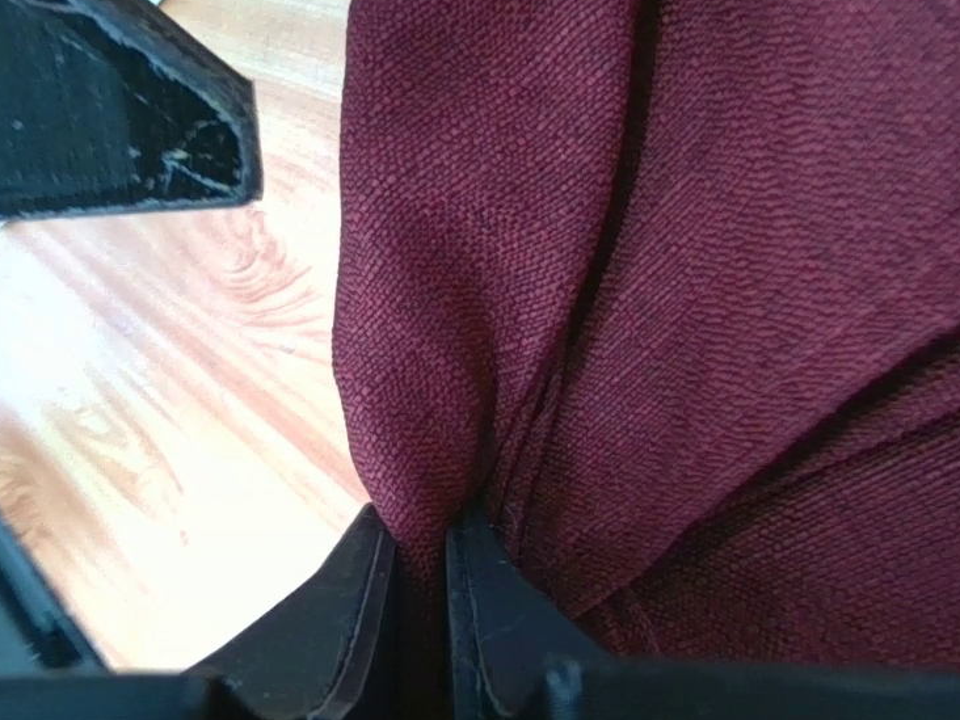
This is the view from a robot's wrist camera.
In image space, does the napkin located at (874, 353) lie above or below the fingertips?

above

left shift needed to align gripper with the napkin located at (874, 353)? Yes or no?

no

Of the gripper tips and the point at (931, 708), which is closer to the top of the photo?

the gripper tips

